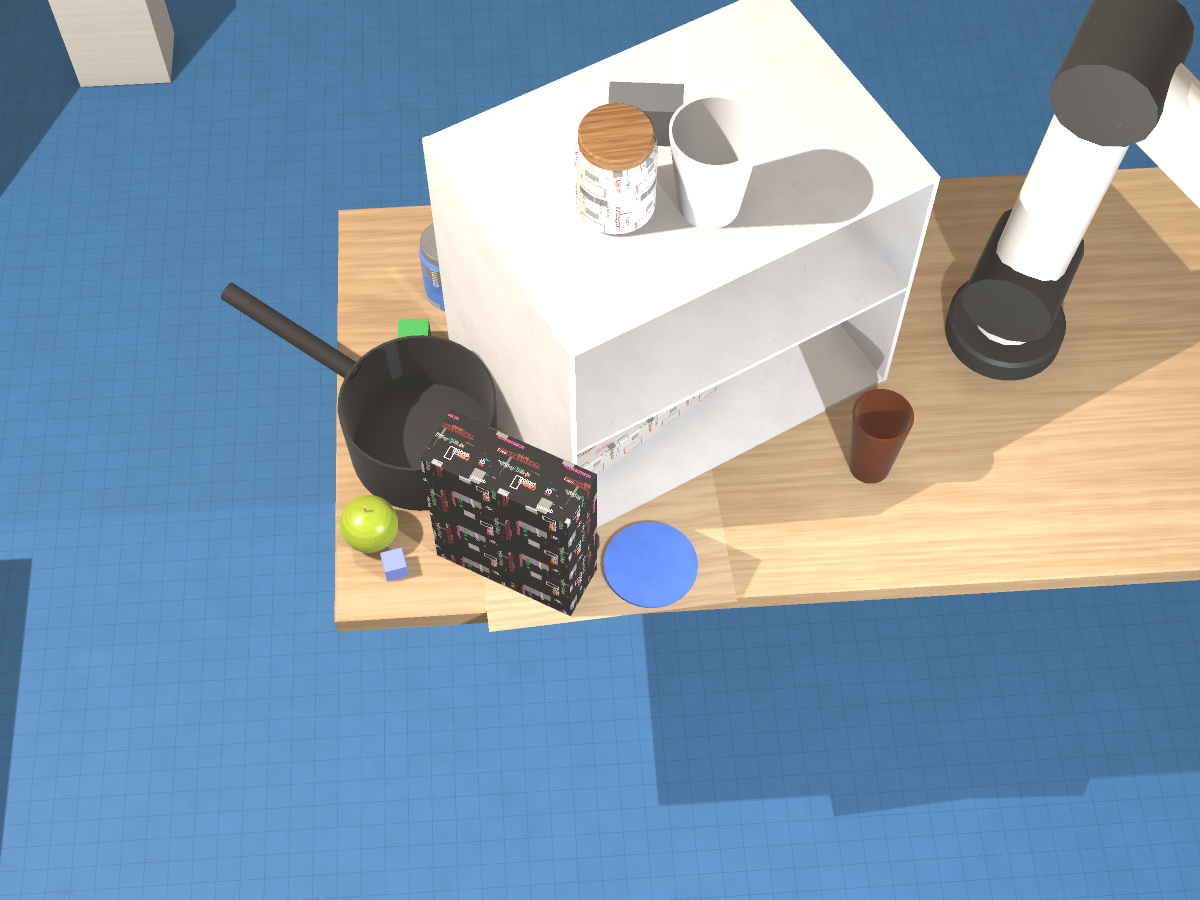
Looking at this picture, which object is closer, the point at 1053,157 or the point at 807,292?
the point at 1053,157

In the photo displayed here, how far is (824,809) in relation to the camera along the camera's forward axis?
2412mm

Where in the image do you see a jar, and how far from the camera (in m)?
[616,168], 1.571 m

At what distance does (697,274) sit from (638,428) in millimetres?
328

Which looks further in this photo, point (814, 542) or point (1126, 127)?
point (814, 542)

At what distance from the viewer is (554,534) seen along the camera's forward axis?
5.610 ft

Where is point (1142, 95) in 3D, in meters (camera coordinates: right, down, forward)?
(0.487, -0.318, 1.578)

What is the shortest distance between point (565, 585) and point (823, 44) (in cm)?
60.8

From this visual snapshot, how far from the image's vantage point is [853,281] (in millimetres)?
1851

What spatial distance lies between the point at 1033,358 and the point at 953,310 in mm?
106

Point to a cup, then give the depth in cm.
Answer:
(713, 143), 164.8 cm

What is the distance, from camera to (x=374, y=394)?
197.6cm

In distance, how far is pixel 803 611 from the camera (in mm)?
2560

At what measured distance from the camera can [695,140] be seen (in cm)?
164.0

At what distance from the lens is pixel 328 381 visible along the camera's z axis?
2756 mm

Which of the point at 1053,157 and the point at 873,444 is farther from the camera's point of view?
the point at 873,444

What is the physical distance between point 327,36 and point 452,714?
1305mm

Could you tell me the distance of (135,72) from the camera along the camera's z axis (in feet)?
9.941

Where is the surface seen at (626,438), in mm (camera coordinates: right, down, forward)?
(29, -13, 1922)
